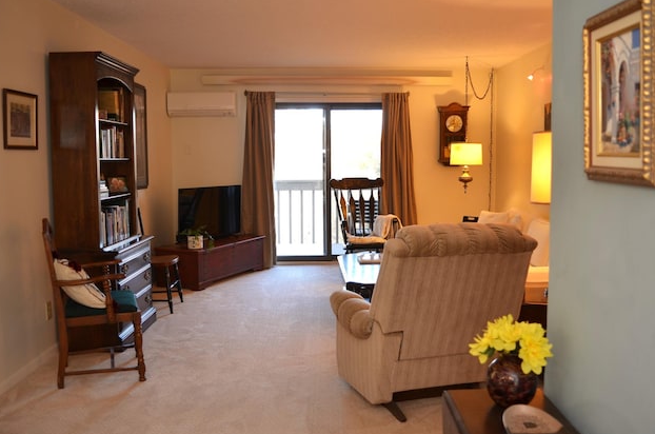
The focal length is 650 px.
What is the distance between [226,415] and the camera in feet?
11.2

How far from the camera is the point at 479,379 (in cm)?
349

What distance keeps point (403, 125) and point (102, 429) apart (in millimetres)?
5504

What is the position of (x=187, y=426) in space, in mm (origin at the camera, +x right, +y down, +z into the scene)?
(-710, 1064, 3294)

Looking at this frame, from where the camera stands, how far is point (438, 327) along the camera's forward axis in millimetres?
3280

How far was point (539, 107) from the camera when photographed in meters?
6.46

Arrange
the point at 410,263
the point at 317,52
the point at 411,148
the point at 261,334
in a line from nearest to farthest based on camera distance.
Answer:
the point at 410,263, the point at 261,334, the point at 317,52, the point at 411,148

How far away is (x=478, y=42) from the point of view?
6213 mm

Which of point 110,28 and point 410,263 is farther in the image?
point 110,28

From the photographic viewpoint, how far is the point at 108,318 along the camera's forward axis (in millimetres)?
3863

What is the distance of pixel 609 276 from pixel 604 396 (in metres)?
0.34

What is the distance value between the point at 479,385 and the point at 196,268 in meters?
3.70

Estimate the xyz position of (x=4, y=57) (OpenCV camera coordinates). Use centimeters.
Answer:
(-196, -97, 393)

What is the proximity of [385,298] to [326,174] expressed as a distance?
508cm

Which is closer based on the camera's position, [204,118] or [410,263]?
[410,263]

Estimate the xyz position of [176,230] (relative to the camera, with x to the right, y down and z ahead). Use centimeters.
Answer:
(-187, 16, 801)

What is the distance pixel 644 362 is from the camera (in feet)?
5.10

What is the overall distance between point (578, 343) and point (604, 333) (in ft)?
0.60

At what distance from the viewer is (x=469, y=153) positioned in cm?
720

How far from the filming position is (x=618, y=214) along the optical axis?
1.68m

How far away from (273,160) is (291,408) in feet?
15.6

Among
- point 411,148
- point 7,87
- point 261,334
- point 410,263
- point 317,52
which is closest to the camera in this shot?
point 410,263

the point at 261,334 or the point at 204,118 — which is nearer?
the point at 261,334
